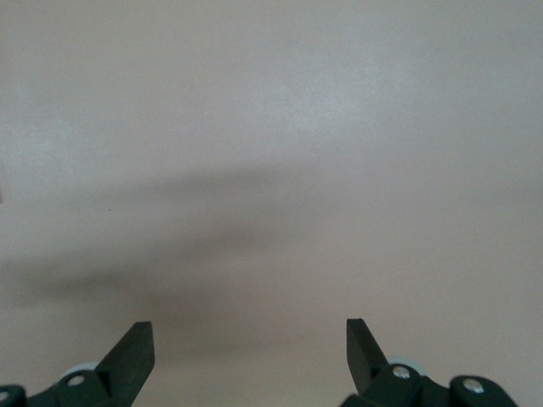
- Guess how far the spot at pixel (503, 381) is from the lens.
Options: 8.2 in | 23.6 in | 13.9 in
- 23.6 in
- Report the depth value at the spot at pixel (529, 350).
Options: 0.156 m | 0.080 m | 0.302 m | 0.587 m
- 0.587 m
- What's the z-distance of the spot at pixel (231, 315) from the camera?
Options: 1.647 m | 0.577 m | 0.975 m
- 0.577 m
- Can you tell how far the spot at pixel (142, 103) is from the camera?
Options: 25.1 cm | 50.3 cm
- 50.3 cm
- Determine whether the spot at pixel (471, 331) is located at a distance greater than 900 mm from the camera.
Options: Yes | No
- No
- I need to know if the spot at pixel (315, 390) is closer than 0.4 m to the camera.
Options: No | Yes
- No
